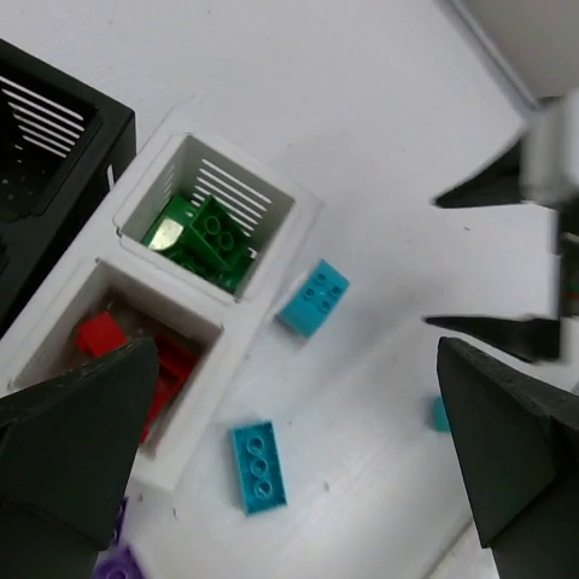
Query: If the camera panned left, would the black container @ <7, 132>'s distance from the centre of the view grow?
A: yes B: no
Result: B: no
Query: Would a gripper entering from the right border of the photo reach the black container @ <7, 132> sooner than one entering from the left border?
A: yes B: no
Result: B: no
